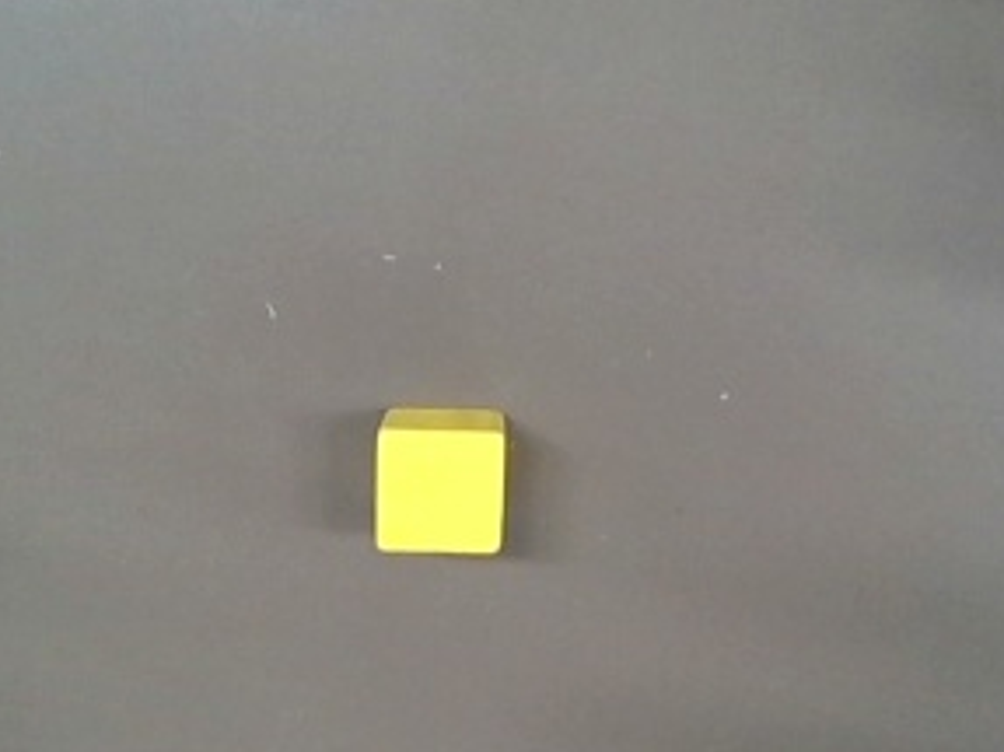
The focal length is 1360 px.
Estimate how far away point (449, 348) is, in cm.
57.0
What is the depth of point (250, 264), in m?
0.56
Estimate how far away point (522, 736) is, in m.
0.60
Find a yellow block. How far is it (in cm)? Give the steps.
Pixel: (446, 477)
Edges: (372, 479), (508, 485)
Size in pixels = √((508 - 372)² + (485 - 479)²) = 136 px
Actual size ≈ 5.3 cm
Distance from the camera = focal length · actual size / size in pixels = 1360 · 5.3 / 136 = 53.0 cm
